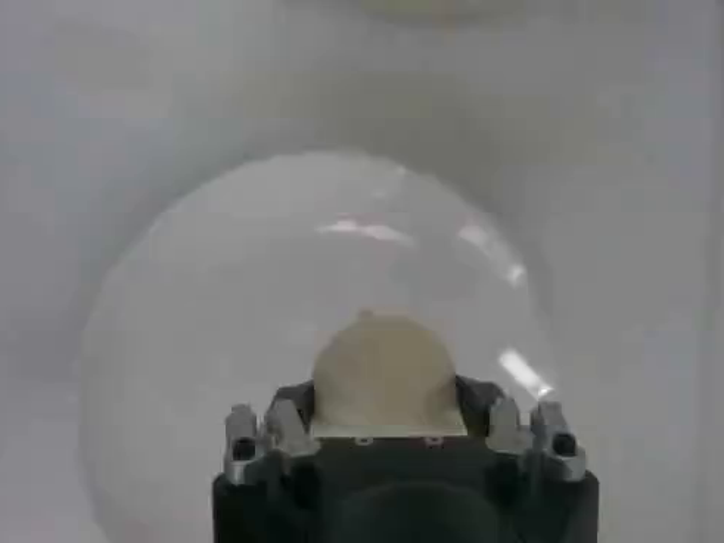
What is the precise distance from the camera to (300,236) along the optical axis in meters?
0.315

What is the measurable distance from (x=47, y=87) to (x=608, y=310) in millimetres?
422

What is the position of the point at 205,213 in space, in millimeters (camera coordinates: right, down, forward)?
(-95, -35, 293)

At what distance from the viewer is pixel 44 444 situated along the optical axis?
28.3 cm

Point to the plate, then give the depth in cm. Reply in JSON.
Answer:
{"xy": [185, 325], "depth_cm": 30.0}

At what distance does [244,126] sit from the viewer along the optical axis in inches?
12.45

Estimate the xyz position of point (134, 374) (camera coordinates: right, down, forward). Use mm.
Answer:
(-138, 62, 290)

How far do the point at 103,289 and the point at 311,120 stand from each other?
16.9cm

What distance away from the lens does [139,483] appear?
29.1 cm

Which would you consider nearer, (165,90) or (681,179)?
(165,90)

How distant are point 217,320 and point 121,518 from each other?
131mm

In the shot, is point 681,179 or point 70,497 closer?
point 70,497

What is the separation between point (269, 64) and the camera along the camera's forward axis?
1.053ft

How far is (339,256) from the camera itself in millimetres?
323

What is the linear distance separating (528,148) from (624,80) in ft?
0.356

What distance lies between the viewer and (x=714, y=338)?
1.334 ft

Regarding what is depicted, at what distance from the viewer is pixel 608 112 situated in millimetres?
384
